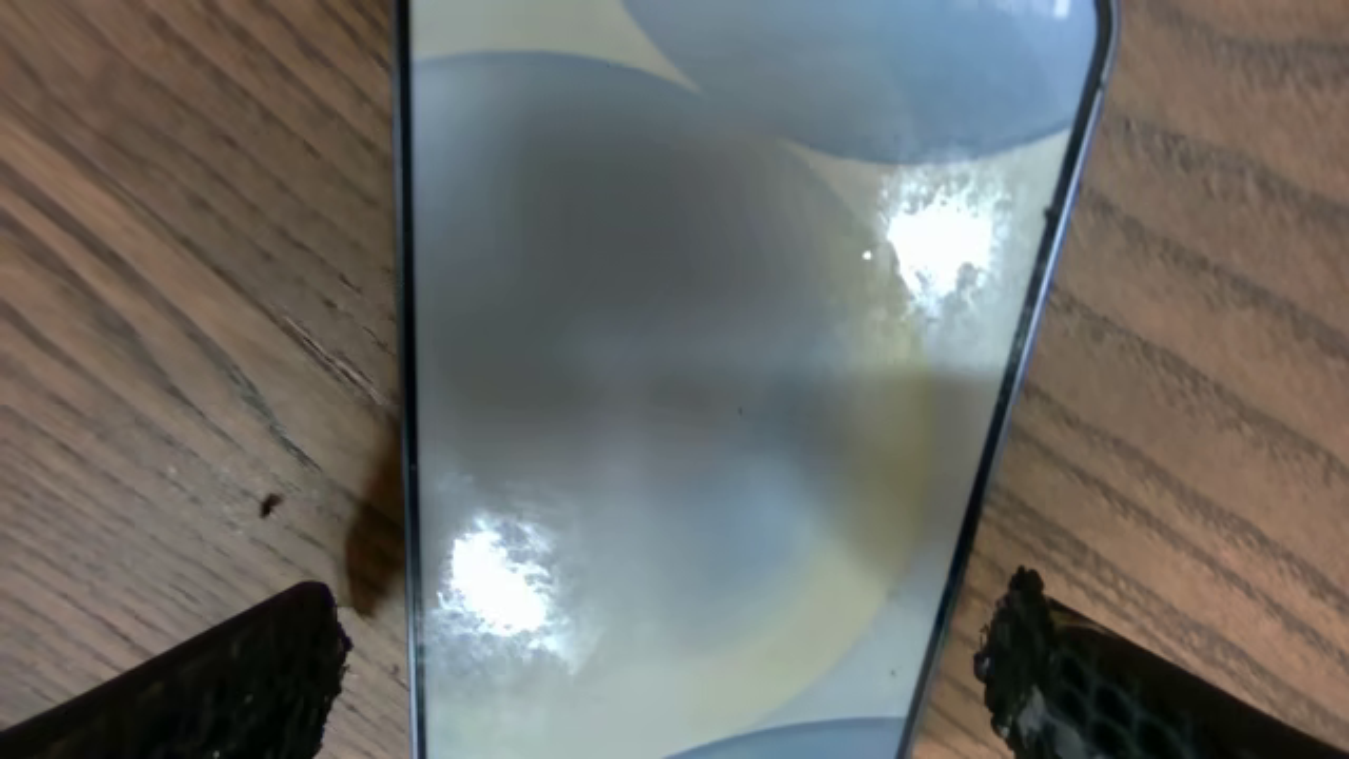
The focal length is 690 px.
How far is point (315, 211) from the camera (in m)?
0.083
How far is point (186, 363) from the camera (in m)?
0.089
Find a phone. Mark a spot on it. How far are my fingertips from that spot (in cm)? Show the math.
Where the fingertips would meet: at (669, 623), depth ≈ 9.5 cm
Phone: at (738, 190), depth ≈ 8.3 cm
Forward = object depth - fingertip depth = 8.3 - 9.5 = -1.2 cm
Right of the fingertips ≈ 0.8 cm
Down from the fingertips ≈ -5.7 cm
Total distance = √(forward² + right² + down²) = √((-1.2)² + 0.8² + (-5.7)²) = 5.9 cm
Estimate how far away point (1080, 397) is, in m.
0.095
